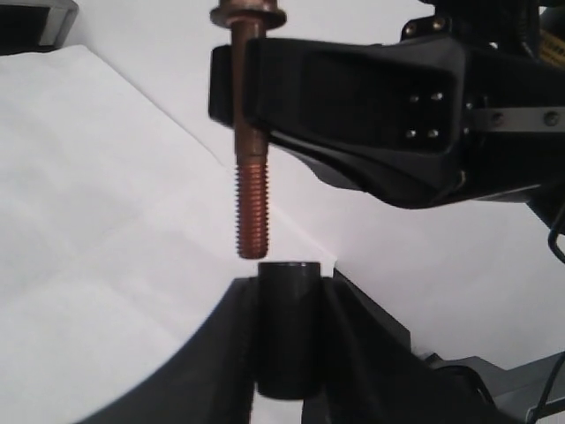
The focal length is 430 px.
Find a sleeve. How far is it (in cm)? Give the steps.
Position in the image: (288, 309)
Edge pixels: (285, 399), (289, 262)
Apparent size = √((289 − 285)² + (399 − 262)²) = 137 px
Actual size ≈ 3.2 cm
Distance from the camera = focal length × actual size / apparent size = 430 × 3.2 / 137 = 10.0 cm
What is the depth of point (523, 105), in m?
0.141
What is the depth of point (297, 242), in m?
0.769
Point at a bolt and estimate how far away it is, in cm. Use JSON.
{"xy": [249, 176], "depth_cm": 12.9}
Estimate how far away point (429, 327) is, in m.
0.785
